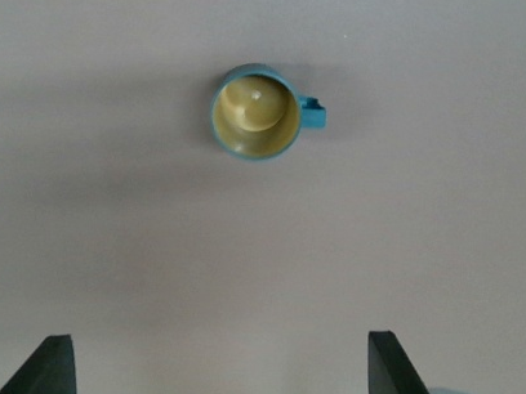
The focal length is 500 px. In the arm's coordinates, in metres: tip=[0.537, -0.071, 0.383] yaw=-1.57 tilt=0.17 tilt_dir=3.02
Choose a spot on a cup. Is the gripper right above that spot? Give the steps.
Cup: at (261, 113)
Going straight down, the gripper lands at: (247, 115)
Gap right in the picture ≈ 0.014 m
Gap up in the picture ≈ 0.002 m
Picture right, in the arm's axes = (cos(yaw), sin(yaw)) = (cos(-1.57), sin(-1.57)) = (0.001, -1.000)
Picture up, in the arm's axes = (-sin(yaw), cos(yaw)) = (1.000, 0.001)
Move = gap right × picture right + gap up × picture up = 0.014 × (0.001, -1.000) + 0.002 × (1.000, 0.001) = (0.002, -0.014) m
Target = tip + move = (0.537, -0.071) + (0.002, -0.014) = (0.539, -0.085) m
Distance to move = √(0.002² + (-0.014)²) = 0.014 m
Lined up (within 0.02 m)? 0.014 < 0.02, so yes
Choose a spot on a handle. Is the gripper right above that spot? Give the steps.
Handle: at (312, 112)
Going straight down, the gripper lands at: (247, 115)
Gap right in the picture ≈ 0.064 m
Gap up in the picture ≈ 0.011 m
Picture right, in the arm's axes = (cos(yaw), sin(yaw)) = (cos(-1.57), sin(-1.57)) = (0.001, -1.000)
Picture up, in the arm's axes = (-sin(yaw), cos(yaw)) = (1.000, 0.001)
Move = gap right × picture right + gap up × picture up = 0.064 × (0.001, -1.000) + 0.011 × (1.000, 0.001) = (0.011, -0.064) m
Target = tip + move = (0.537, -0.071) + (0.011, -0.064) = (0.548, -0.135) m
Distance to move = √(0.011² + (-0.064)²) = 0.065 m
Lined up (within 0.02 m)? 0.065 ≥ 0.02, so no
